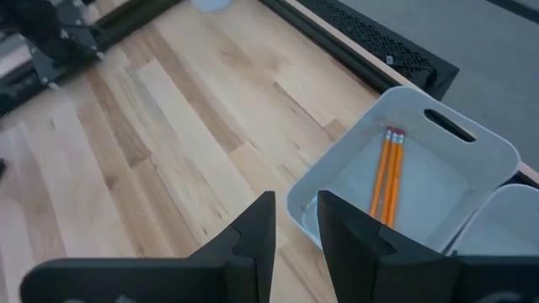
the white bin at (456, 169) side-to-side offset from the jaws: Right: 209 millimetres
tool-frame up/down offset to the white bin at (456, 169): Down: 76 millimetres
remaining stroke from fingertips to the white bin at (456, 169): 199 millimetres
